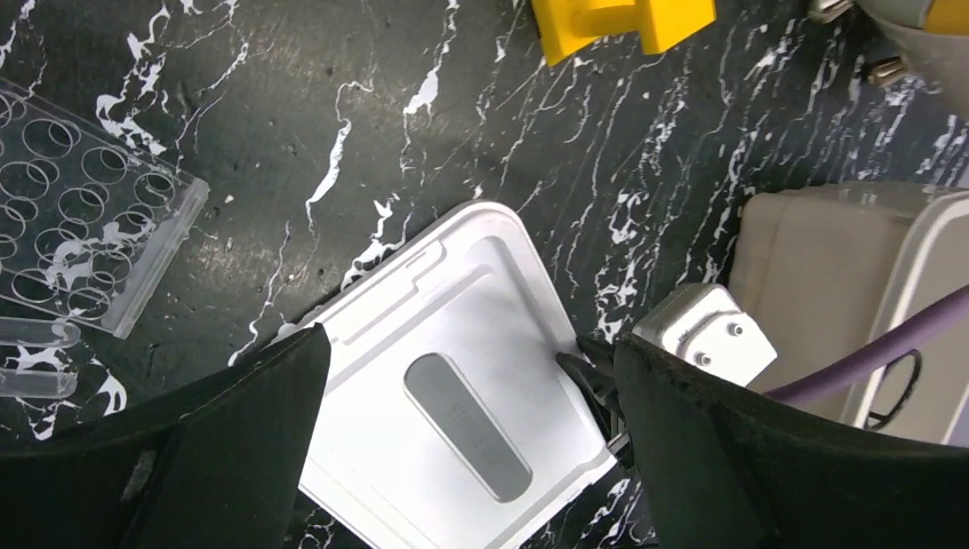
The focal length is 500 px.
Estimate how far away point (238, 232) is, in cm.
25.8
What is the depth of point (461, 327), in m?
0.333
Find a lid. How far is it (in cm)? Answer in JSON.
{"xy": [458, 451], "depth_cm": 36.3}
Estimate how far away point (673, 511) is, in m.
0.105
